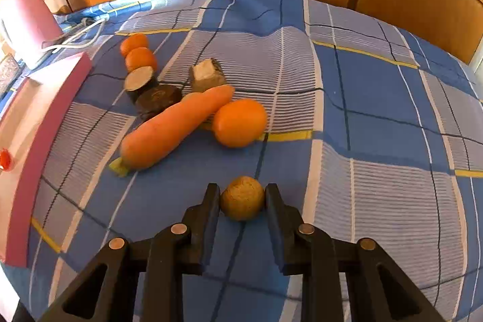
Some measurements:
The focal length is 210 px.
Prompt: If someone blew on the carrot from the side facing the middle of the photo, which way would it drift in the image, left or right?
Response: left

Prompt: Moving a pointer leftward across the image, is the carrot reached after the orange at (239,122)?
Response: yes

Prompt: If the image is revealed gradually from the bottom up, which of the carrot or the small brownish round fruit at (243,197) appears last?
Response: the carrot

Prompt: Which of the small brownish round fruit at (243,197) or the orange at (239,122) has the larger y coordinate if y increases upward in the image?
Response: the orange

